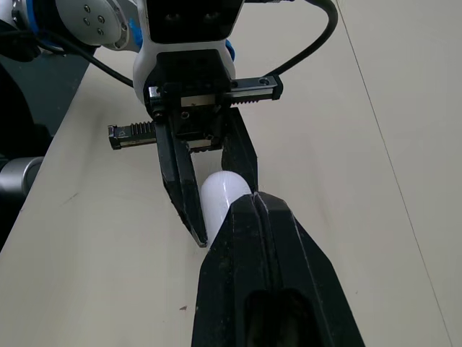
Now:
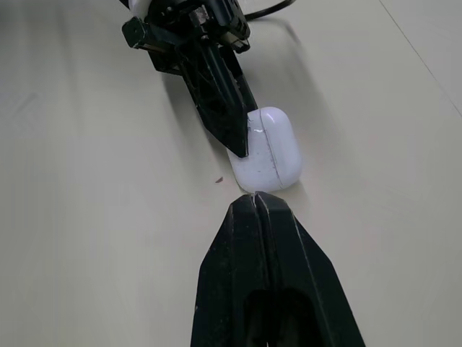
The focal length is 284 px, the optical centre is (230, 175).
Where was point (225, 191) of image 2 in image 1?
[187, 316]
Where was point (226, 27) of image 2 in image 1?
moved
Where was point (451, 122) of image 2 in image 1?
[423, 308]
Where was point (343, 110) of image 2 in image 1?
hidden
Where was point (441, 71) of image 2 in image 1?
[430, 250]
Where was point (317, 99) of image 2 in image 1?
hidden
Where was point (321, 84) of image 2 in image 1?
hidden
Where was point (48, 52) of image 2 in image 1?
[104, 159]
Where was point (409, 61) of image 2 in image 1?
[400, 232]
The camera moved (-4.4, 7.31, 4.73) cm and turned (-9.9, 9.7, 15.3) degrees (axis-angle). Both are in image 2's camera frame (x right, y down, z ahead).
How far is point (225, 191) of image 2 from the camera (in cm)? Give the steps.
Match in image 1: (187, 316)
Lens distortion: small
Corrected for the turn = (187, 316) rotated by (9.9, -9.7, -15.3) degrees = (173, 275)
Parallax in y = 275 - 191 = 84 px
Pixels from centre = 275 - 175 = 100 px
Depth = (focal length × move down - pixels from centre × move ahead) / parallax = (284 × 7.31 - 100 × 4.73) / 84 = (2076.04 - 473) / 84 = 1603.04 / 84 = 19.1 cm
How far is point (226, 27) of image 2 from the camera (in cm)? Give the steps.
Match in image 1: it moved, so can't triangulate
Depth ≈ 16.3 cm
